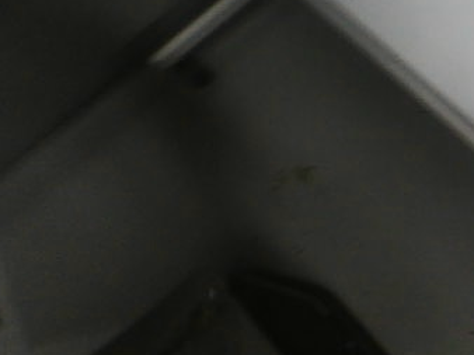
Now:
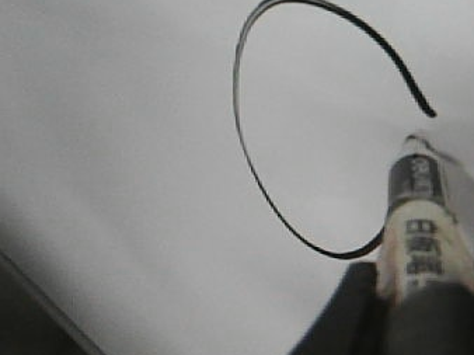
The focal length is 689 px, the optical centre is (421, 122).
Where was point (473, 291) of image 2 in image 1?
on the gripper
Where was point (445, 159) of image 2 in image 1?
out of view
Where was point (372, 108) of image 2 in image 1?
out of view
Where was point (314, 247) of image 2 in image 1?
out of view
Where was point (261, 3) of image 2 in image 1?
out of view
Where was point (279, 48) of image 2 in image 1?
out of view
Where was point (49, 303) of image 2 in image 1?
out of view
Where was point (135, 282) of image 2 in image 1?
out of view
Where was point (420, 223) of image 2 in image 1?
out of view
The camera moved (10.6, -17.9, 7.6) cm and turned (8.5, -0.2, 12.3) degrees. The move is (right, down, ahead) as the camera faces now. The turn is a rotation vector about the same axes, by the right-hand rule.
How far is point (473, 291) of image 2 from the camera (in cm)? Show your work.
Match in image 1: it moves with the camera, so can't triangulate
Depth by eye: about 10.0 cm
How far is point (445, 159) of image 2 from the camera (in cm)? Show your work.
Match in image 1: out of view, so can't triangulate
Depth by eye: about 19.7 cm
